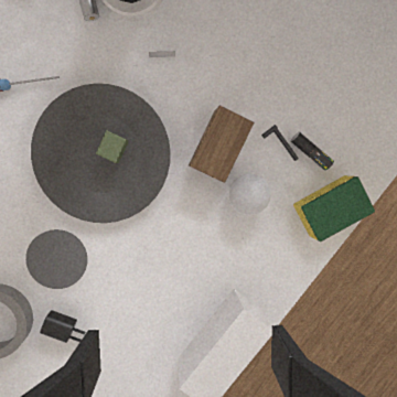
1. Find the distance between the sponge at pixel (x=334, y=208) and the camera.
47.1cm
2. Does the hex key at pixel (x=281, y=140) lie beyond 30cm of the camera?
Yep
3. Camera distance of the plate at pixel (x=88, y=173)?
46.7cm
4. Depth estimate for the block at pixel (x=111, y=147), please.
43.2cm
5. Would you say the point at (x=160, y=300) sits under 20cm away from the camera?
Nope
